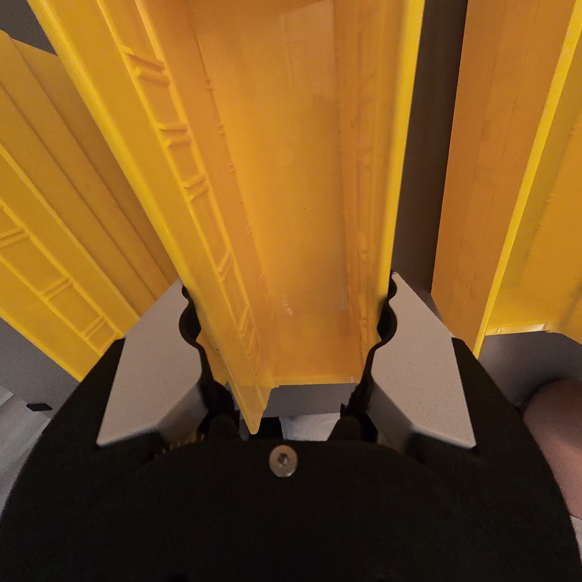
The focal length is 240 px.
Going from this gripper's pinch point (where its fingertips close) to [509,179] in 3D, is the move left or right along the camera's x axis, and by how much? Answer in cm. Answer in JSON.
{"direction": "right", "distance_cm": 10.2}

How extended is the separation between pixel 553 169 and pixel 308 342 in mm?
242

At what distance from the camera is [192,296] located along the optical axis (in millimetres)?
122

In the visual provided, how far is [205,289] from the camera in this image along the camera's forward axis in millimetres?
127

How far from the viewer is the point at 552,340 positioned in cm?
27.8

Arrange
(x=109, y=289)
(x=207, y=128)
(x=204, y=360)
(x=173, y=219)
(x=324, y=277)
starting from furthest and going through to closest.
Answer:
(x=109, y=289) > (x=324, y=277) > (x=207, y=128) > (x=173, y=219) > (x=204, y=360)

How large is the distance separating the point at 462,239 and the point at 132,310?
23.3 centimetres

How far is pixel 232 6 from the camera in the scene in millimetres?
133

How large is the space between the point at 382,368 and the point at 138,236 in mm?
194

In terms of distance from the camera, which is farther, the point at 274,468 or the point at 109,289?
the point at 109,289

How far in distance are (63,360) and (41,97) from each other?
0.188 m

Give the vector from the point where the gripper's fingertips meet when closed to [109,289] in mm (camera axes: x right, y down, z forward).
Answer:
(-183, 13, 95)

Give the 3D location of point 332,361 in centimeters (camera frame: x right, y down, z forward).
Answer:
(4.0, 6.8, 23.8)

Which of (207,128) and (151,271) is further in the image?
(151,271)

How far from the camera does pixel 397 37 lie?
0.072 m

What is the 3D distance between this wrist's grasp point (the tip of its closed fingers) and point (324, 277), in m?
0.079

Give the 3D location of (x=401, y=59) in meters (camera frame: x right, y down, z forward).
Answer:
(0.033, -0.069, 0.072)

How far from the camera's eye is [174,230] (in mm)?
107

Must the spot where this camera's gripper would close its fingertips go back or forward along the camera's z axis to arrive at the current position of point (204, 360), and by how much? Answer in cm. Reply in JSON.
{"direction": "back", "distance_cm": 7.6}

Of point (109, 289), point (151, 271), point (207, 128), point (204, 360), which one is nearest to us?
point (204, 360)

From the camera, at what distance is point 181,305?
10.1 centimetres

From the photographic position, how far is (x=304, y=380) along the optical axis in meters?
0.233

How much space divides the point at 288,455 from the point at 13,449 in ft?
9.453

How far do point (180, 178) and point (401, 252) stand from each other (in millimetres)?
198

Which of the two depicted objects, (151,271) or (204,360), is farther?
(151,271)

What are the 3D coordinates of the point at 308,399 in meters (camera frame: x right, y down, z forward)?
(0.028, 0.172, 0.386)

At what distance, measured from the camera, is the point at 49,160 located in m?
0.132
